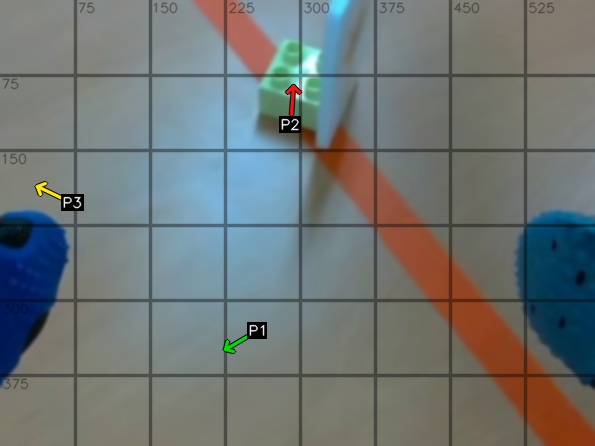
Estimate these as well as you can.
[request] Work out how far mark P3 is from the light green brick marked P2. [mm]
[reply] 117 mm
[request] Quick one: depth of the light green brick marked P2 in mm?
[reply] 246 mm
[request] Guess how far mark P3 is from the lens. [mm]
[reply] 232 mm
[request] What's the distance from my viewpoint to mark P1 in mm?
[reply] 217 mm
